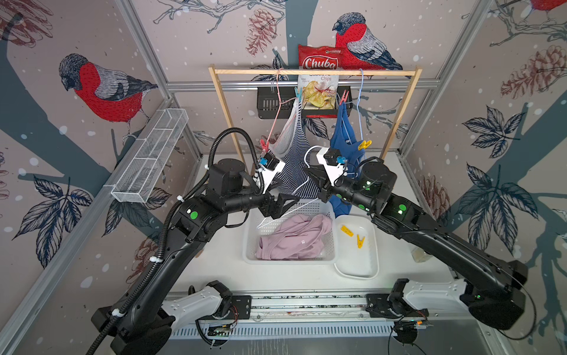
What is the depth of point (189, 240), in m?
0.40
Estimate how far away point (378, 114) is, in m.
1.13
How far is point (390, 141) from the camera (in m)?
0.81
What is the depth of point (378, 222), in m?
0.47
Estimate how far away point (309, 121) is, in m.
1.16
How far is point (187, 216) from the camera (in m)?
0.42
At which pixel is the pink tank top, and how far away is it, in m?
(301, 235), 0.861 m
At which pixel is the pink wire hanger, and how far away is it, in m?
(279, 105), 0.697 m
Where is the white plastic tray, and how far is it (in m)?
(355, 235), 0.918 m
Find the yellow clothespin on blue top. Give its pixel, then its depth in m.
(364, 145), 0.642 m
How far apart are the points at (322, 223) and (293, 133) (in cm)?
37.4
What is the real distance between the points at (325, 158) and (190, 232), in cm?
31.3
